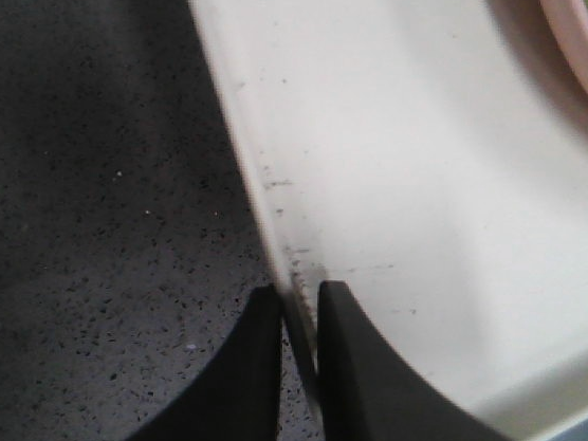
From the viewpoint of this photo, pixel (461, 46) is 143 mm away.
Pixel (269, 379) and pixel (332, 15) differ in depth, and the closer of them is pixel (269, 379).
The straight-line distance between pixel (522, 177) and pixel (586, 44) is 39 mm.
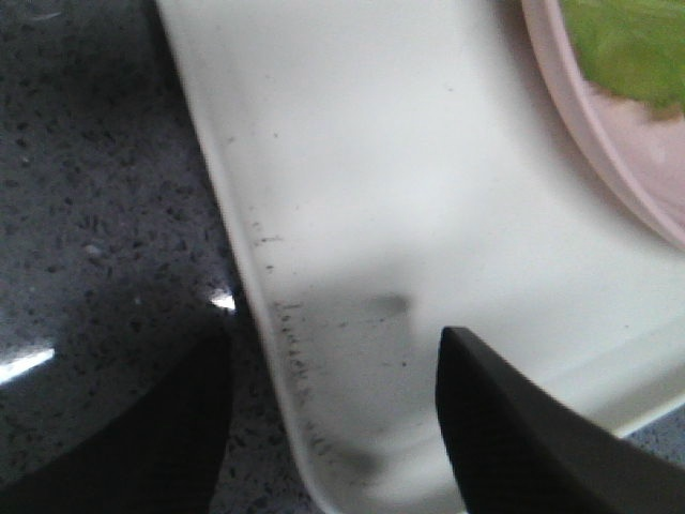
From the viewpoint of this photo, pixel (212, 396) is 101 mm away.
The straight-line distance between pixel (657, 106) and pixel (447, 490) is 123 mm.
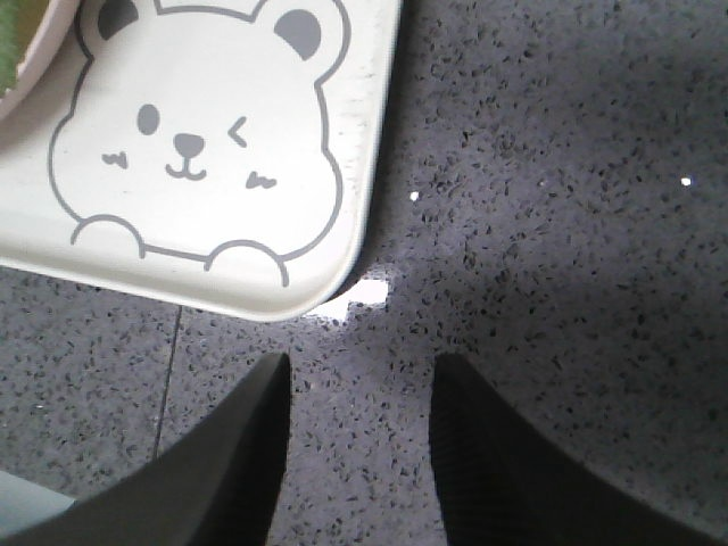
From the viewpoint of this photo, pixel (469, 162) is 174 mm away.
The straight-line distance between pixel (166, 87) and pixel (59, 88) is 45 mm.
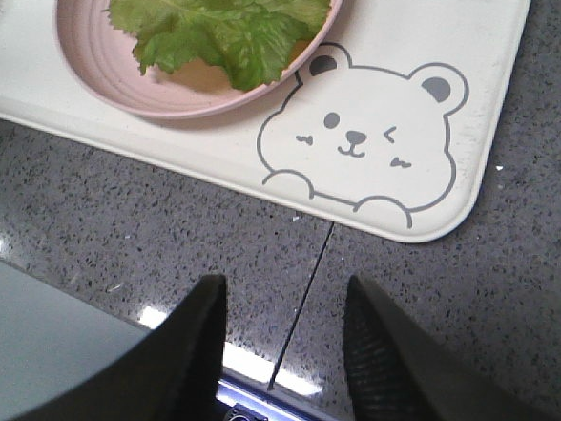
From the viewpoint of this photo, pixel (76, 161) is 308 mm away.
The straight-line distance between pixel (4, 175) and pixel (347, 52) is 239 mm.
